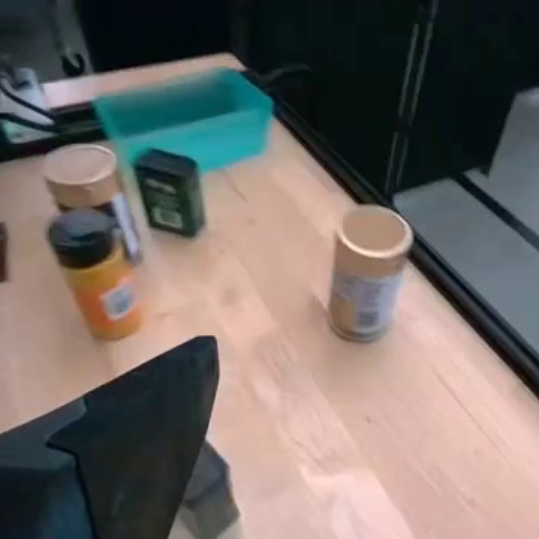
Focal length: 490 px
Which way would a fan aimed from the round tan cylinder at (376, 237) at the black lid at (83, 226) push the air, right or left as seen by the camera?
left
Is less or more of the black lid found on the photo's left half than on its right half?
more
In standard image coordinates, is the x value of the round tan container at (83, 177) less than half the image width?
yes
